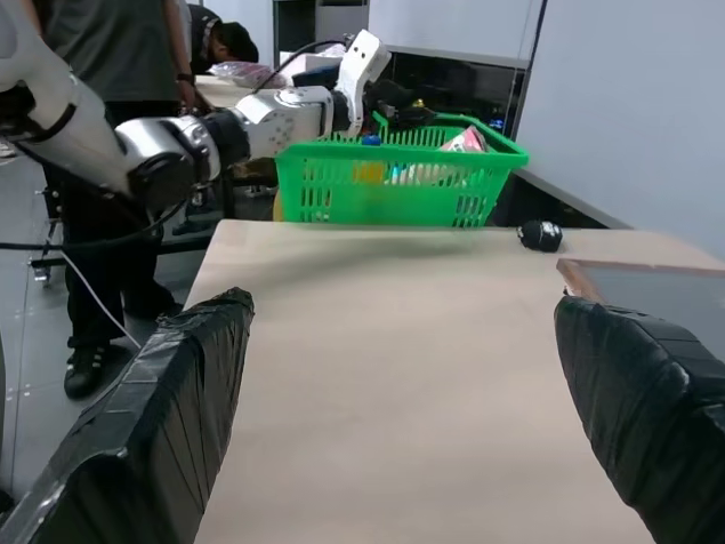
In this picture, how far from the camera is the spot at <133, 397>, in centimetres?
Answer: About 6.0cm.
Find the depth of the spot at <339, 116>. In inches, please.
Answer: That's 20.5in.
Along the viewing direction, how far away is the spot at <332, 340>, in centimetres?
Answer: I'd estimate 41.4cm.
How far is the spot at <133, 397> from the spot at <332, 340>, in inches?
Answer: approx 14.1in
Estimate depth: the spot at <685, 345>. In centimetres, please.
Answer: Roughly 7.0cm from the viewpoint.
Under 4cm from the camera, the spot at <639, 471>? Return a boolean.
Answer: False
